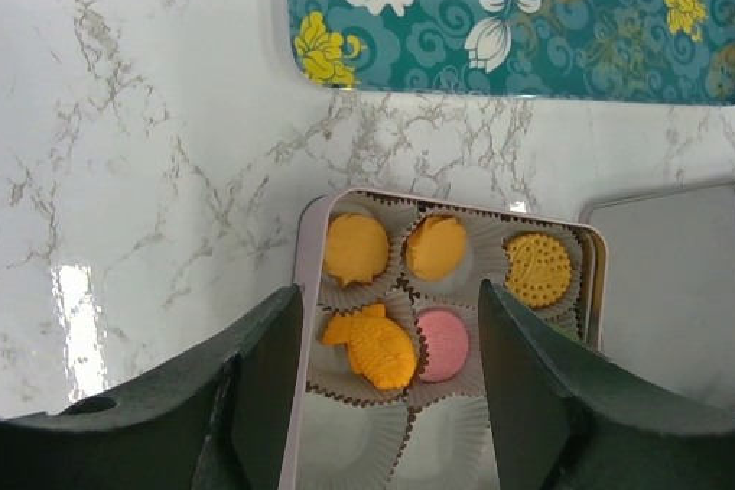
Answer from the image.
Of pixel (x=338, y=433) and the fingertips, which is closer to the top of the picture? The fingertips.
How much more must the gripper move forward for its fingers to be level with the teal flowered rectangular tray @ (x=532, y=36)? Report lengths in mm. 275 millimetres.
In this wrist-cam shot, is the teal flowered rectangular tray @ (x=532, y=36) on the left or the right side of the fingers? Right.
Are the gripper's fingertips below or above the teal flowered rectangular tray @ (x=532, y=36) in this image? Below.
